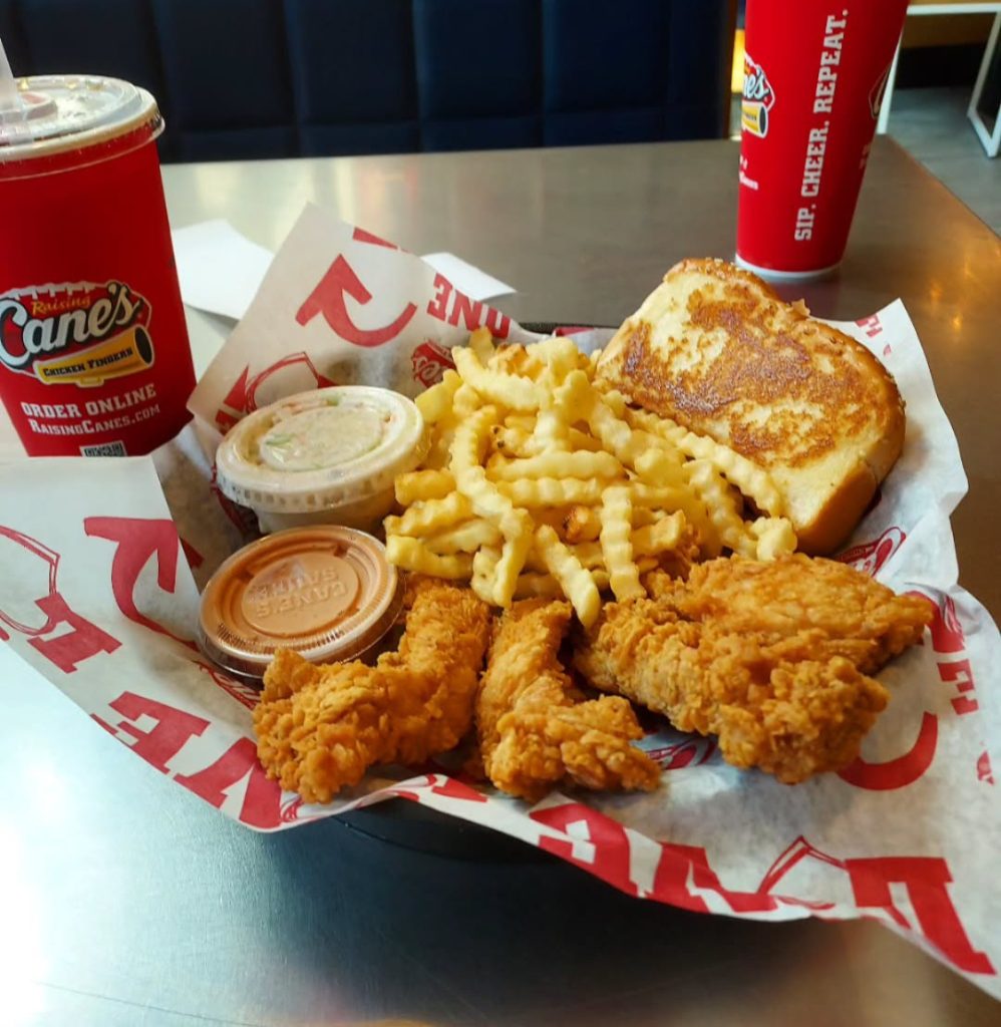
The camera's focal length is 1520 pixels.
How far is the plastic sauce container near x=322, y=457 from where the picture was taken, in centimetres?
54.2 centimetres.
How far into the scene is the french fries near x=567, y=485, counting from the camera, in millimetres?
489 millimetres.
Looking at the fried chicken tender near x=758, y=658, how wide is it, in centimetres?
5.7 centimetres.
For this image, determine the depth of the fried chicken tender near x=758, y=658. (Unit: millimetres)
417 millimetres.
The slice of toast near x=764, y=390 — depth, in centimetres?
53.7 centimetres.
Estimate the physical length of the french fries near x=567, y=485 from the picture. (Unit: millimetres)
128 millimetres.
